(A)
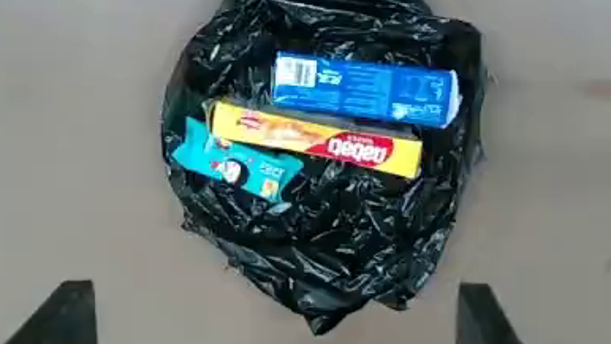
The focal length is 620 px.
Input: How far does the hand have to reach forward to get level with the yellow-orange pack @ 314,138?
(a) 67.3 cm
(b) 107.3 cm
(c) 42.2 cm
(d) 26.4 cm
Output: c
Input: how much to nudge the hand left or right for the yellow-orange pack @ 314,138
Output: Right: 0.2 cm
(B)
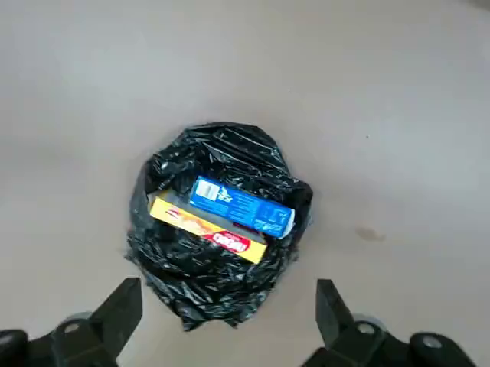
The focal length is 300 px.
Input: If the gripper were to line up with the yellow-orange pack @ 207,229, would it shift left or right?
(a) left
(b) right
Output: a
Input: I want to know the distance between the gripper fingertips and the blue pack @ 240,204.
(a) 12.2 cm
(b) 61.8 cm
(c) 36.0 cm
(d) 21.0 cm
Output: c
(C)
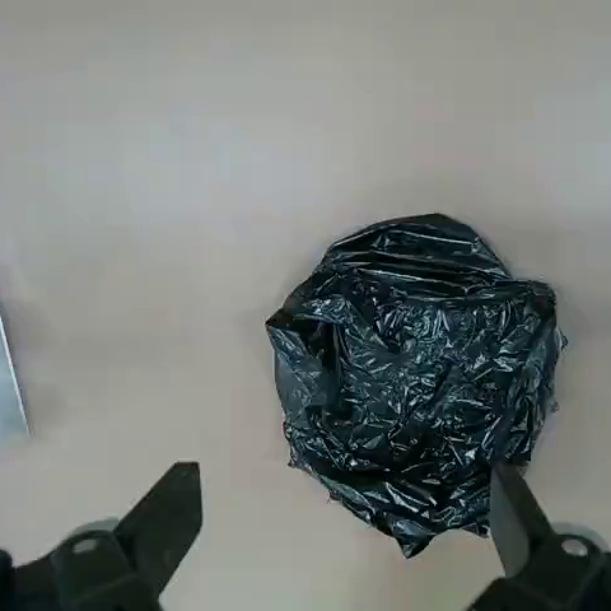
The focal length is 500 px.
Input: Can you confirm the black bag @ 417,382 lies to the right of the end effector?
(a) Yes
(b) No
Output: a
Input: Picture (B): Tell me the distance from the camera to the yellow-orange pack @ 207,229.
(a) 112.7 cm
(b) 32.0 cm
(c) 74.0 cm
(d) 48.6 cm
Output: d
